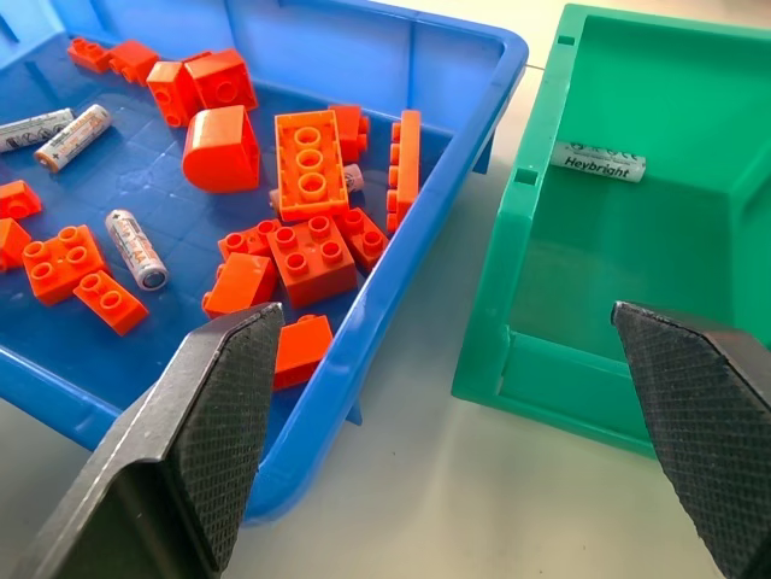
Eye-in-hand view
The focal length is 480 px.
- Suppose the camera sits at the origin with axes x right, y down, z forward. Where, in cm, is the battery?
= (-17.4, -10.1, 28.5)
